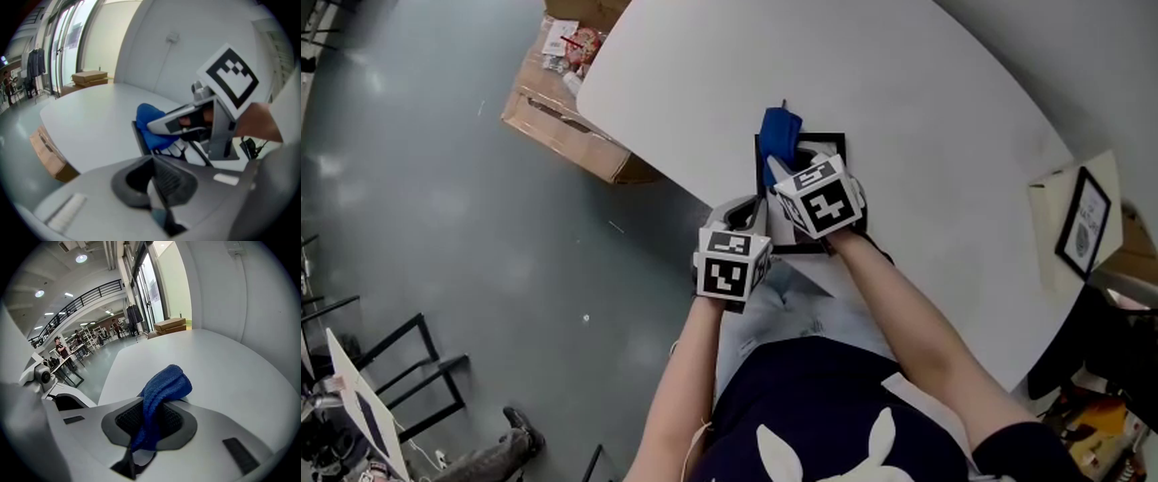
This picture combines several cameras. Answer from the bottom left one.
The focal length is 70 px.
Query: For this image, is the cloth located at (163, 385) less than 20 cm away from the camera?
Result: Yes
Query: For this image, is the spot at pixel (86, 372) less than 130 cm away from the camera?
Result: No
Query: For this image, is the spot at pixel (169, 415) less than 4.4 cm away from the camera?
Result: No
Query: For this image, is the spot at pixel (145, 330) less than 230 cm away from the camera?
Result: No
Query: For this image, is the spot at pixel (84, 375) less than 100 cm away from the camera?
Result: No
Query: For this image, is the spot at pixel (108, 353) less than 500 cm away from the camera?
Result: Yes
